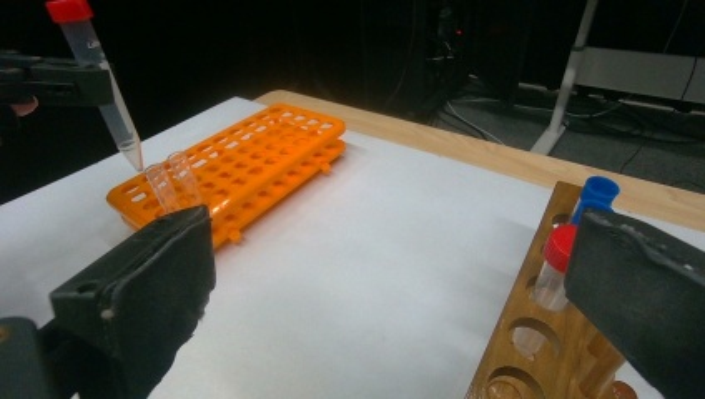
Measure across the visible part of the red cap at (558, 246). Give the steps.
Real size ~ 1.9 cm
Edges: (553, 266), (564, 224)
Size in pixels = sqrt((564 - 553)**2 + (266 - 224)**2) = 43 px
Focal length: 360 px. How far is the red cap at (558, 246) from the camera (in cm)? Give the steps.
Distance from the camera = focal length * real size / size in pixels = 360 * 1.9 / 43 = 15.9 cm
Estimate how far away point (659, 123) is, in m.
1.614
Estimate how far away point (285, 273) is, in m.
0.321
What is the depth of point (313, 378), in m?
0.246
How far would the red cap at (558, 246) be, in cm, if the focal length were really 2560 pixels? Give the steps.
Distance from the camera = focal length * real size / size in pixels = 2560 * 1.9 / 43 = 113.1 cm
